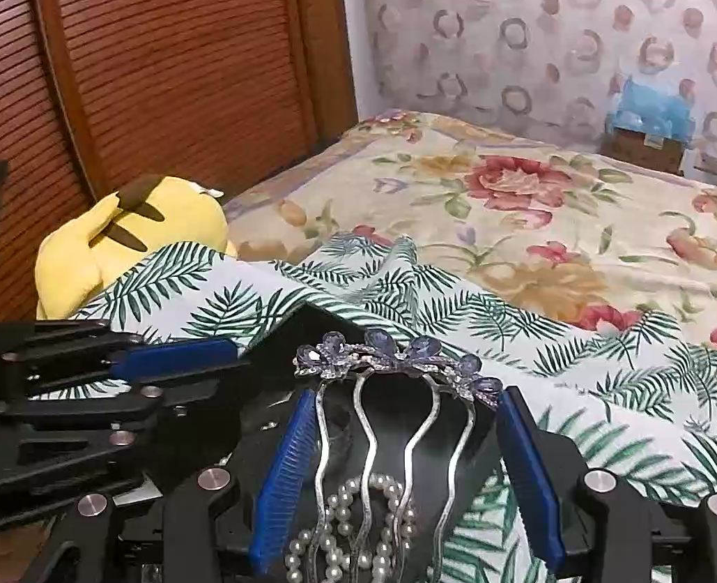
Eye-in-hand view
### Let me know the depth of the spot at (299, 445). Report lengths in centimeters.
Its depth is about 9.9 centimeters.

### I need the actual distance from the spot at (713, 500) to the spot at (251, 505), not the on-screen one. Report lengths in centimeters.
Roughly 9.2 centimeters in a straight line.

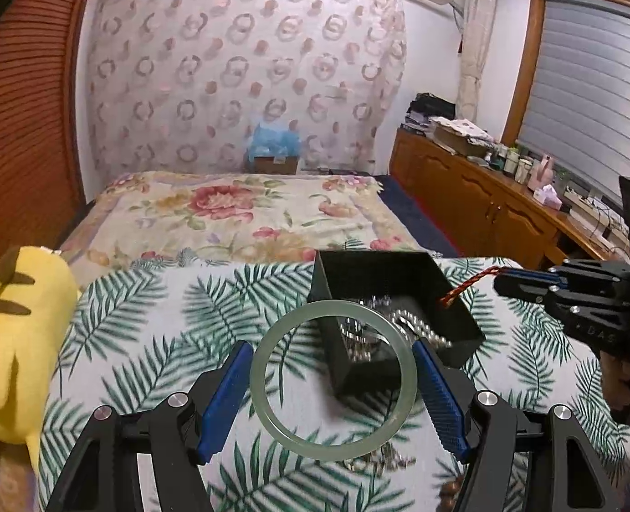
### Let me know the depth of the spot at (371, 316). Report lengths in centimeters.
Its depth is about 12.1 centimeters.

### I need the actual distance from the spot at (350, 36) to the spot at (434, 198), not the on-screen one. Report lengths in centimeters.
Roughly 133.8 centimeters in a straight line.

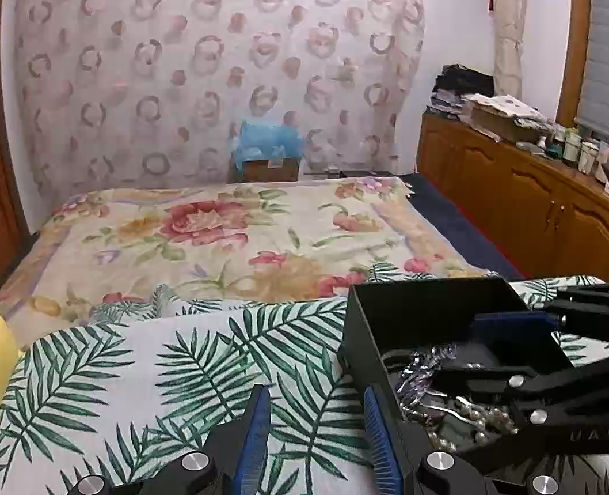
### Let me know the depth of the spot at (94, 181). Report lengths in centimeters.
Its depth is about 176.8 centimeters.

### I need the actual distance from the spot at (140, 200) to the spot at (94, 181), not the on-screen one. Report lengths in centimeters.
Roughly 90.2 centimeters in a straight line.

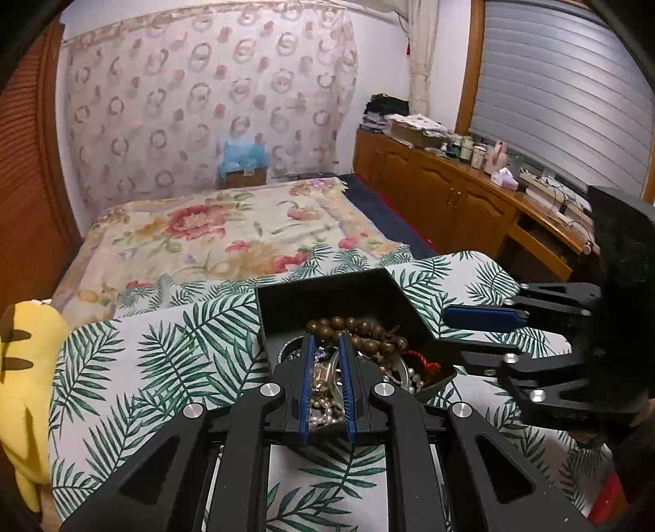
### Let me know the depth of the spot at (527, 290). Report lengths in centimeters.
Its depth is about 14.4 centimeters.

### I need the actual distance from the spot at (312, 148) to the spot at (232, 231), not the on-screen one. Report lengths in centimeters.
Roughly 133.6 centimeters in a straight line.

